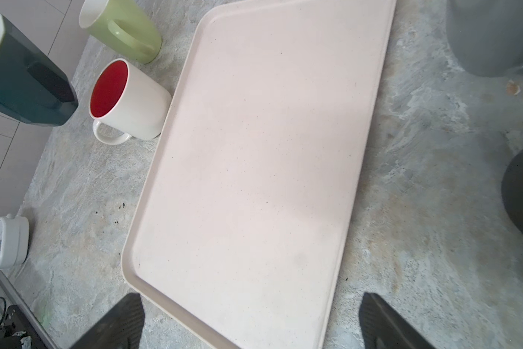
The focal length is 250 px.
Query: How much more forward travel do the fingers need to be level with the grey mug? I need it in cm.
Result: 9.4 cm
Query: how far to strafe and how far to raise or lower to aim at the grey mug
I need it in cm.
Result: 14.0 cm to the right / 9.2 cm up
